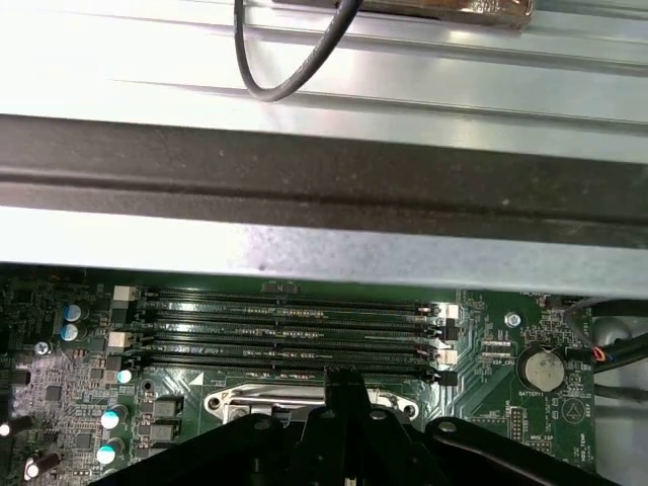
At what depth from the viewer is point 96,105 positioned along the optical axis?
23.5cm

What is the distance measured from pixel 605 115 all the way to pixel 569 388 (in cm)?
17.3

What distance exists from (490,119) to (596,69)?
0.267 feet

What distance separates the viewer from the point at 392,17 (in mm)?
253

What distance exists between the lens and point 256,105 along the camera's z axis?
0.791ft

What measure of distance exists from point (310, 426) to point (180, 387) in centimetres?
11.2

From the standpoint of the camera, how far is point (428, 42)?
0.25 metres

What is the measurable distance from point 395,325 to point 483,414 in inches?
2.50

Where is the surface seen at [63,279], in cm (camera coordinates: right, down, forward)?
(-12.7, 1.4, 19.6)

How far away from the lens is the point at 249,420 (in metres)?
0.11

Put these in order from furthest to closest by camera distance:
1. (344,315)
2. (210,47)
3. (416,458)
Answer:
(210,47) > (344,315) > (416,458)

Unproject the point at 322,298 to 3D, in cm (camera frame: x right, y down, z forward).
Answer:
(0.0, 2.4, 20.1)

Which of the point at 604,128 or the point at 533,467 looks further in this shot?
the point at 604,128

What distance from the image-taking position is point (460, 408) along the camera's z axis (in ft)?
0.66

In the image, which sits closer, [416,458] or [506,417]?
[416,458]

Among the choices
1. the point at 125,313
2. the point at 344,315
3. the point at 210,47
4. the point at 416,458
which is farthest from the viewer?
the point at 210,47

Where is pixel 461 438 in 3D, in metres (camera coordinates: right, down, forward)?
(0.036, 0.048, 0.102)

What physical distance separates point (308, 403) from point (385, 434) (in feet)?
0.32

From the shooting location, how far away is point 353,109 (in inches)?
9.65

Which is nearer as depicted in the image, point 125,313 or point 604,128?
point 125,313

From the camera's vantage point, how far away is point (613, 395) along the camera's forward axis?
221mm

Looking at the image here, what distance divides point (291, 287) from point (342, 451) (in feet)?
0.38

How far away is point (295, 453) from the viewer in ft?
0.30
